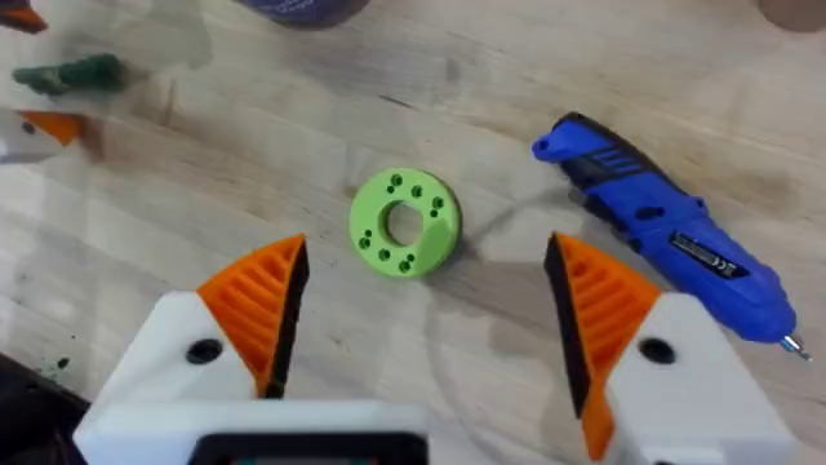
Operator: Measure longest side of the blue screwdriver at 658,217.
A: 0.22 m
B: 0.40 m
Robot: A
Operator: What width must the gripper clear to close on the green disc at 396,186?
A: 0.14 m
B: 0.09 m
C: 0.06 m
D: 0.03 m
Robot: B
Operator: How wide do my fingers need to spread to hold the blue screwdriver at 658,217?
A: 0.05 m
B: 0.09 m
C: 0.03 m
D: 0.15 m
Robot: A
